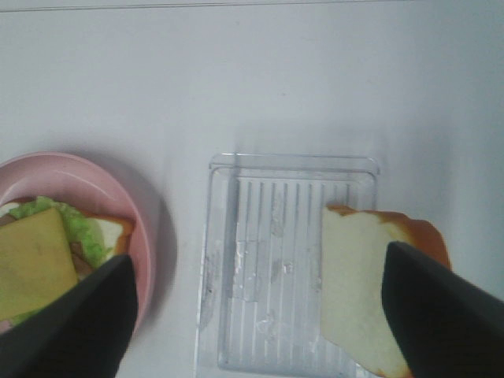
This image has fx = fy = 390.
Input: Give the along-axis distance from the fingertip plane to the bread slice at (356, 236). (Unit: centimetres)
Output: Around 13.8 centimetres
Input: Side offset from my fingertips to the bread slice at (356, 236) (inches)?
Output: 3.0 inches right
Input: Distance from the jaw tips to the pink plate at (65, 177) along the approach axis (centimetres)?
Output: Around 24.9 centimetres
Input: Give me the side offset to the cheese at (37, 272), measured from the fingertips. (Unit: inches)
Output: 7.1 inches left
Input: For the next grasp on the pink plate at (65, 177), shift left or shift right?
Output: Left
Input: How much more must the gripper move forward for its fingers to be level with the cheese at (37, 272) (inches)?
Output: Around 7.6 inches
